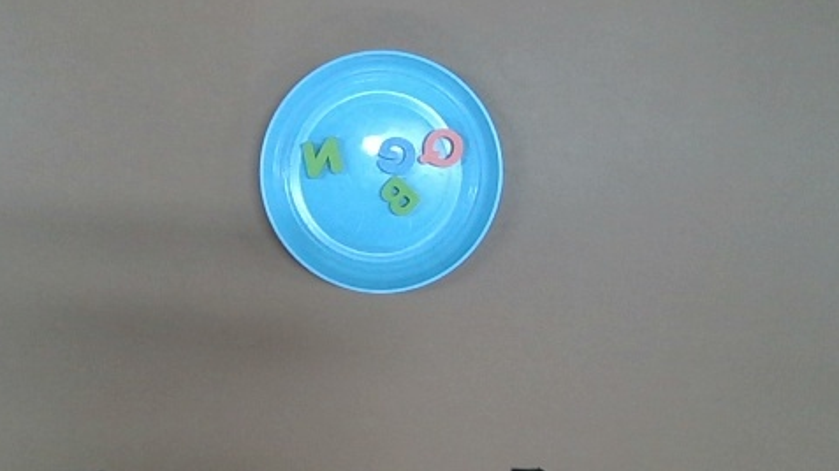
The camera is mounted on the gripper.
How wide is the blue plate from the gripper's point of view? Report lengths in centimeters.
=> approximately 19.8 cm
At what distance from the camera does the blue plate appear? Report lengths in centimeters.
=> approximately 57.1 cm
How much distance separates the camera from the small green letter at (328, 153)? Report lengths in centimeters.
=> approximately 57.2 cm
